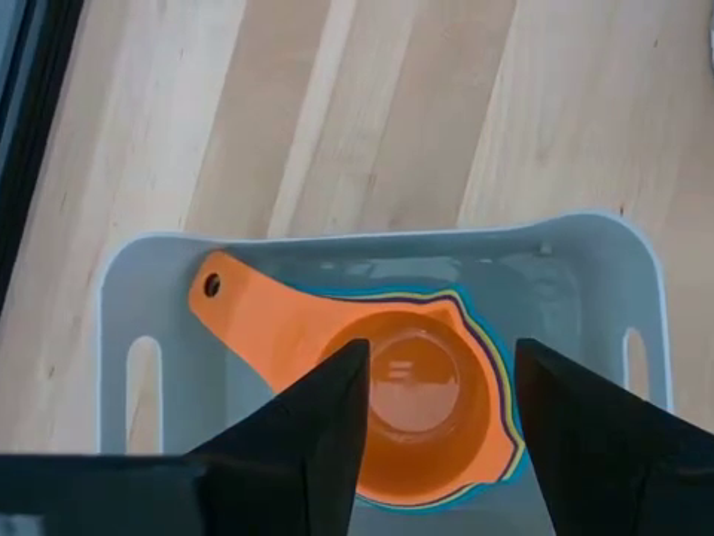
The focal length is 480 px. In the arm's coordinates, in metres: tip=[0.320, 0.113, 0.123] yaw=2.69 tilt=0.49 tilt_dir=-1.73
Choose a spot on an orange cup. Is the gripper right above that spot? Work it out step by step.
Orange cup: at (406, 390)
Where the gripper would land: (451, 347)
Gap right in the picture ≈ -0.017 m
Gap up in the picture ≈ -0.016 m
Picture right, in the arm's axes = (cos(yaw), sin(yaw)) = (cos(2.69), sin(2.69)) = (-0.900, 0.436)
Picture up, in the arm's axes = (-sin(yaw), cos(yaw)) = (-0.436, -0.900)
Move = gap right × picture right + gap up × picture up = -0.017 × (-0.900, 0.436) + (-0.016) × (-0.436, -0.900) = (0.022, 0.007) m
New position = tip + move = (0.320, 0.113) + (0.022, 0.007) = (0.342, 0.120) m
Length of the move = √(0.022² + 0.007²) = 0.023 m
Lined up (within 0.02 m)? 0.023 ≥ 0.02, so no
